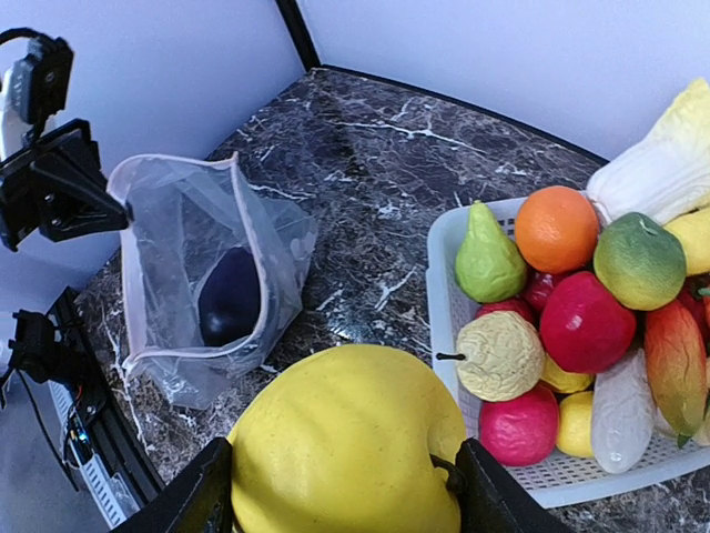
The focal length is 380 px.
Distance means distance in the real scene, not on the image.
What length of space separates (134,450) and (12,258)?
438 mm

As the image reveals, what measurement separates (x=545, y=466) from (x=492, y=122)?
0.481 meters

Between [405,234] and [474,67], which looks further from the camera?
[474,67]

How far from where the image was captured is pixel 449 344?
28.7 cm

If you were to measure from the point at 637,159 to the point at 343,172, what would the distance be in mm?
404

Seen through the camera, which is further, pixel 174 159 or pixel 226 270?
pixel 226 270

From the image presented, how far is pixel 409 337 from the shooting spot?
40.6cm

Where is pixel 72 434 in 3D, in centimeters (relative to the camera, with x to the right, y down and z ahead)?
(-42.1, 26.0, 44.5)

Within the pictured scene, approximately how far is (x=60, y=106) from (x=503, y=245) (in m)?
0.354

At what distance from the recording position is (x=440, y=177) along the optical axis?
0.505 meters

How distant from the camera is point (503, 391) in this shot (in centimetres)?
24.8

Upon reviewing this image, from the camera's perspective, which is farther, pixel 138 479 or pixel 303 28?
pixel 303 28

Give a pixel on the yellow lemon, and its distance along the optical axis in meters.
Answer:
(343, 439), 0.076 meters

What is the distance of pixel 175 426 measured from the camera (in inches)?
16.63

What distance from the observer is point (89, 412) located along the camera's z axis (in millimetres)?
453

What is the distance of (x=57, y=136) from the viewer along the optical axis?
215 millimetres

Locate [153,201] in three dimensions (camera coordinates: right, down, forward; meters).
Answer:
(-0.133, -0.046, 0.240)

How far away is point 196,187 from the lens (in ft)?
0.829
